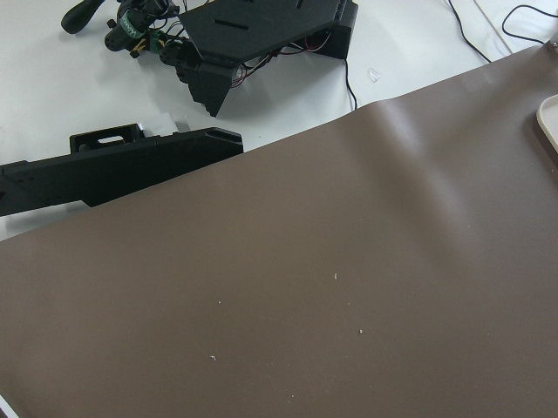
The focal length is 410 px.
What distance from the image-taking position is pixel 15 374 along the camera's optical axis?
0.462m

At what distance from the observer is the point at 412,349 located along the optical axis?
0.485 meters

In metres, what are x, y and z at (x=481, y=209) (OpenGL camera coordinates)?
(0.271, 0.003, -0.543)

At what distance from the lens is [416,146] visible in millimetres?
569

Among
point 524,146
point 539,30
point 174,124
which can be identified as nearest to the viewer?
point 524,146

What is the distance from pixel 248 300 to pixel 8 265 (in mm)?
300

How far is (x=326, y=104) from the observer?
2.326ft

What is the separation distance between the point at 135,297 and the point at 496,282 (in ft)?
1.478

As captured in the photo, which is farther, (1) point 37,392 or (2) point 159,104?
(2) point 159,104

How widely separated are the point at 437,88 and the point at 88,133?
528 mm

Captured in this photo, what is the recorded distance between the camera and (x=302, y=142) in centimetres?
56.6

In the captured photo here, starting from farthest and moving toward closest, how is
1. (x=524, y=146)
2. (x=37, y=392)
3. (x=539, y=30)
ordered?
(x=539, y=30)
(x=524, y=146)
(x=37, y=392)

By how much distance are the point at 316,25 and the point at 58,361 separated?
0.562 metres

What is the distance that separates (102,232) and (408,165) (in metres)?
0.416

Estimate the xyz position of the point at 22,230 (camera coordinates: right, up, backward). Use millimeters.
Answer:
(-393, -29, -618)

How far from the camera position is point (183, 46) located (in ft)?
2.074

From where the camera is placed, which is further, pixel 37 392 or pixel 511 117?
pixel 511 117

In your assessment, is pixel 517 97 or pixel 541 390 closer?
pixel 541 390

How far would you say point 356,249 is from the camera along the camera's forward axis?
521 mm

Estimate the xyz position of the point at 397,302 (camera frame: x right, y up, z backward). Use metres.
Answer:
(0.145, -0.113, -0.501)

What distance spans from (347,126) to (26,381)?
20.10 inches

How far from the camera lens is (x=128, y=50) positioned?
2.267 ft

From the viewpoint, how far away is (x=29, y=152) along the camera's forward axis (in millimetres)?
659
